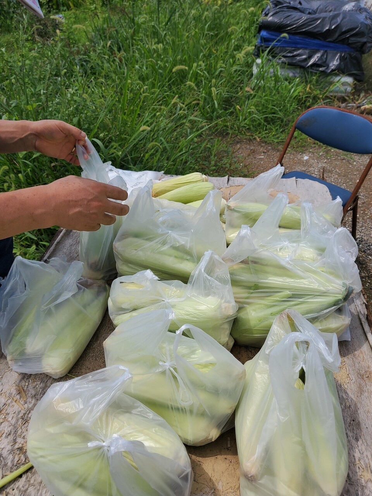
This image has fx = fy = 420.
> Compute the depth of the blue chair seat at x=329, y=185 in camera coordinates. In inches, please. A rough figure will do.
It's about 74 in away.
